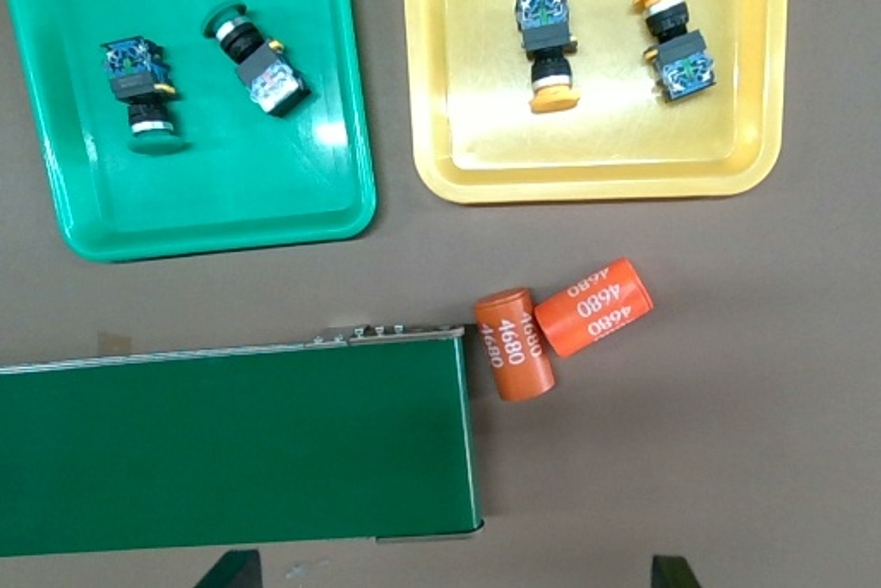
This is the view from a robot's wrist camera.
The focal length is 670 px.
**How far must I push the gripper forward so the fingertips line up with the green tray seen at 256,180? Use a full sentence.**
Depth-wise, along the approach, the green tray seen at 256,180 lies in front of the fingers by 15.0in.

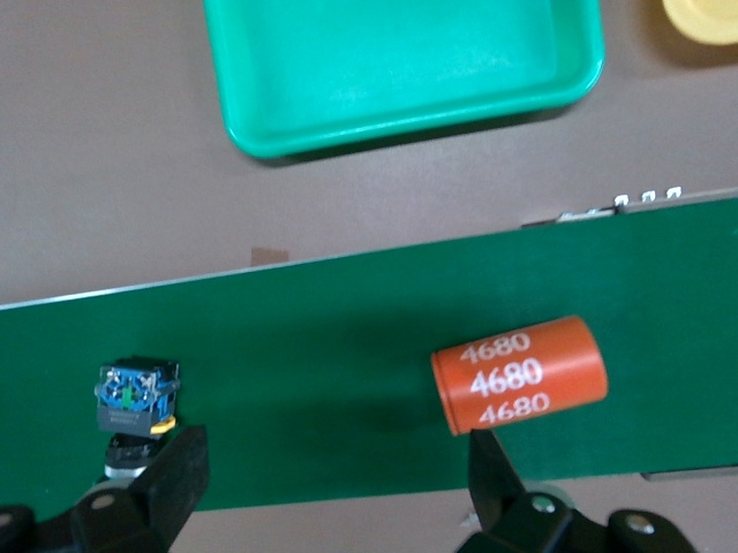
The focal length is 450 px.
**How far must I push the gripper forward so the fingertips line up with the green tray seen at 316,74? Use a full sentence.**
Depth-wise, along the approach, the green tray seen at 316,74 lies in front of the fingers by 7.0in.

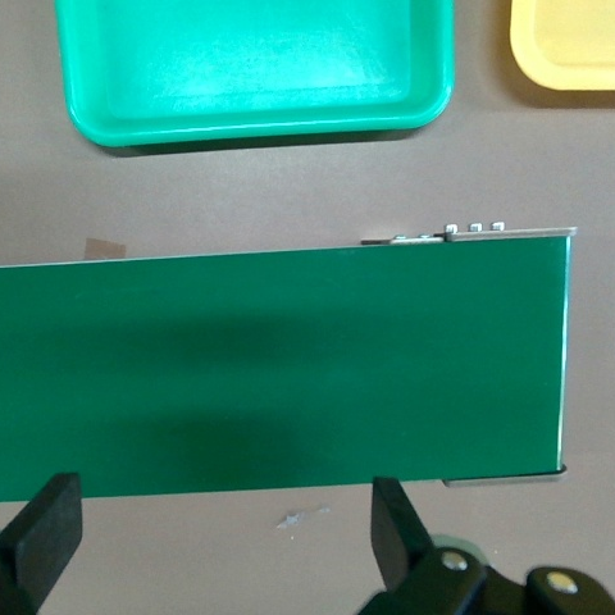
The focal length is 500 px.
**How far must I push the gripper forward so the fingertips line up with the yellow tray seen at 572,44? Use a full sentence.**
Depth-wise, along the approach, the yellow tray seen at 572,44 lies in front of the fingers by 7.8in.

